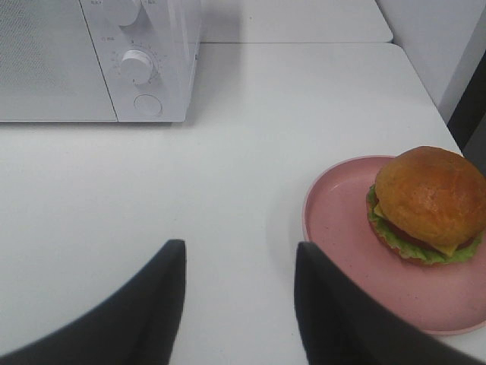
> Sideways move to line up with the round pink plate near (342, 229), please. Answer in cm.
Around 11.2 cm right.
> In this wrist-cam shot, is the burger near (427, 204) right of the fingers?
yes
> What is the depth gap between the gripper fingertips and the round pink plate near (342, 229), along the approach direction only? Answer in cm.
Approximately 25.6 cm.
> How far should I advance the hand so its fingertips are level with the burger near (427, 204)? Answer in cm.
The burger near (427, 204): 19.9 cm.
